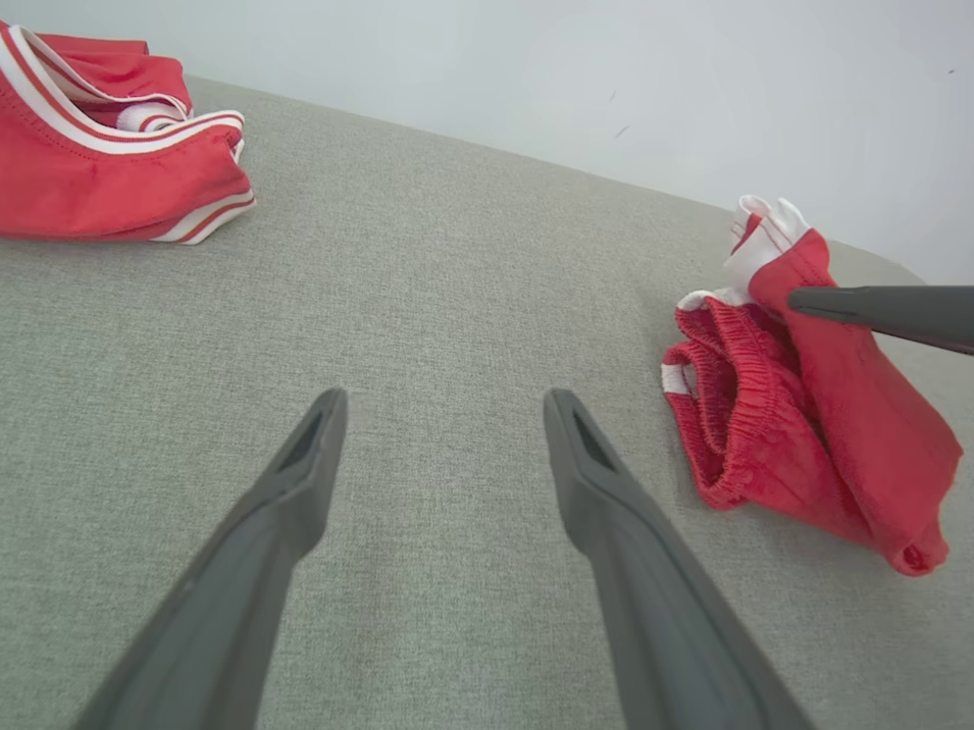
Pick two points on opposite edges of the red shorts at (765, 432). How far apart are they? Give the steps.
True size ≈ 9.6 cm
Endpoints: (694, 480), (883, 354)
Size in pixels = √((883 - 694)² + (480 - 354)²) = 227 px
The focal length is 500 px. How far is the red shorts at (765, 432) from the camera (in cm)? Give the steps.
Distance = focal length · true size / size in pixels = 500 · 9.6 / 227 = 21.1 cm
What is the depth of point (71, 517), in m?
0.168
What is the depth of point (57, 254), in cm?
22.6
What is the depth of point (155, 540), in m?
0.171
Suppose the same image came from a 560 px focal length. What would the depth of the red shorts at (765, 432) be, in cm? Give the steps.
Distance = focal length · true size / size in pixels = 560 · 9.6 / 227 = 23.7 cm
